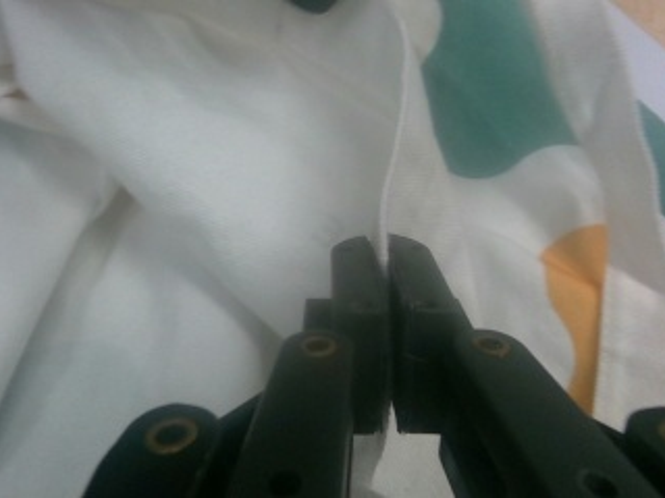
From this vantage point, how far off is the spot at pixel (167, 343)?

0.13 metres

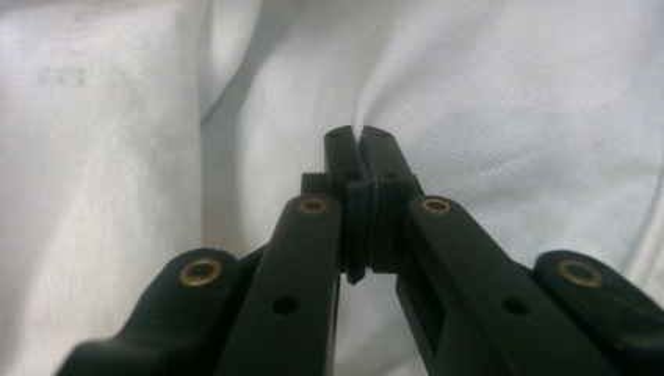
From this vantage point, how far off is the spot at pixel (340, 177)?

0.09 metres

